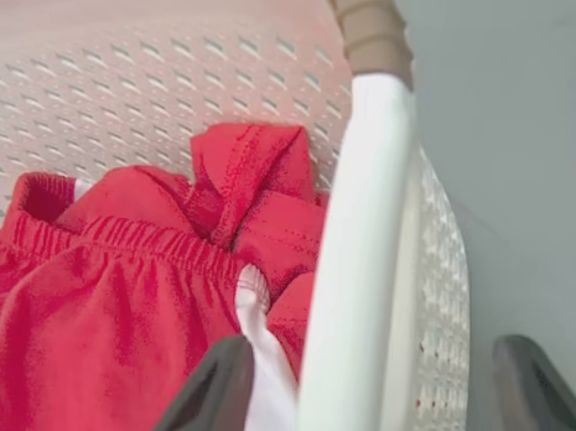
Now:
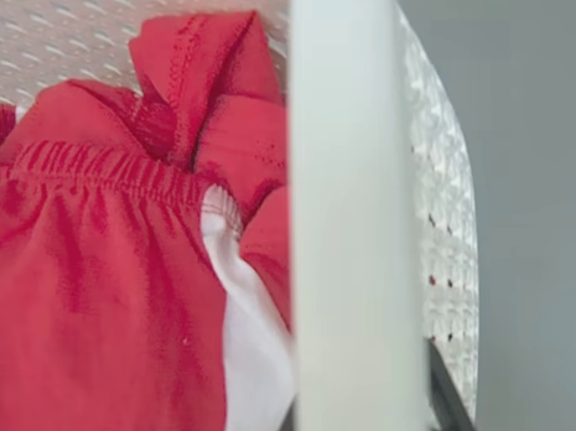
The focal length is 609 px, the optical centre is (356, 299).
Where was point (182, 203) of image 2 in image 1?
[222, 278]
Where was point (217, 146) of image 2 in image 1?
[256, 232]
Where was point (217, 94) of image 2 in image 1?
[262, 190]
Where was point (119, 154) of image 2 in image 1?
[172, 232]
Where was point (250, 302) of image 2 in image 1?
[272, 367]
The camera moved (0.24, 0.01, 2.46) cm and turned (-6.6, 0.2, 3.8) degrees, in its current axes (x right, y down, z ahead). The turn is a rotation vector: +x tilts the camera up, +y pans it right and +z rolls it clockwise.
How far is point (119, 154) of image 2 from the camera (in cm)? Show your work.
Match in image 1: (172, 232)
Lens distortion: small
Corrected for the turn = (172, 232) rotated by (6.6, -0.2, -3.8) degrees = (160, 172)
Disparity in x = 160 − 119 = 41 px
Pixels from centre = 160 − 356 = -196 px
Depth = (focal length × move right − pixels from centre × move ahead) ÷ disparity = (609 × 0.24 − (-196) × 2.46) ÷ 41 = (146.16 − (-482.16)) ÷ 41 = 628.32 ÷ 41 = 15.3 cm
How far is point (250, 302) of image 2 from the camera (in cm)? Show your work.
Match in image 1: (272, 367)
Lens distortion: small
Corrected for the turn = (272, 367) rotated by (6.6, -0.2, -3.8) degrees = (273, 302)
Disparity in x = 273 − 250 = 23 px
Pixels from centre = 273 − 356 = -83 px
Depth = (focal length × move right − pixels from centre × move ahead) ÷ disparity = (609 × 0.24 − (-83) × 2.46) ÷ 23 = (146.16 − (-204.18)) ÷ 23 = 350.34 ÷ 23 = 15.2 cm
